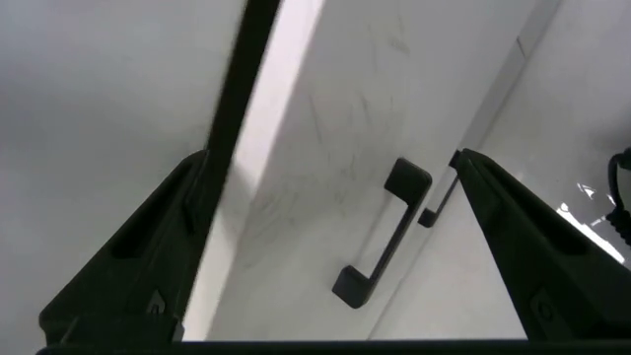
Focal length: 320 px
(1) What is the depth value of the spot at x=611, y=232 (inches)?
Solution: 17.1 in
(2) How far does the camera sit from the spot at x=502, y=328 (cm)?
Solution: 51.9 cm
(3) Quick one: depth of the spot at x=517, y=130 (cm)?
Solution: 49.8 cm
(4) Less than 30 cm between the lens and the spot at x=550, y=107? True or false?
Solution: false
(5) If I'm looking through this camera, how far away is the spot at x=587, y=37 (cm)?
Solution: 44.3 cm
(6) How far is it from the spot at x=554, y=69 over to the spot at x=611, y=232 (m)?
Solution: 0.237 m
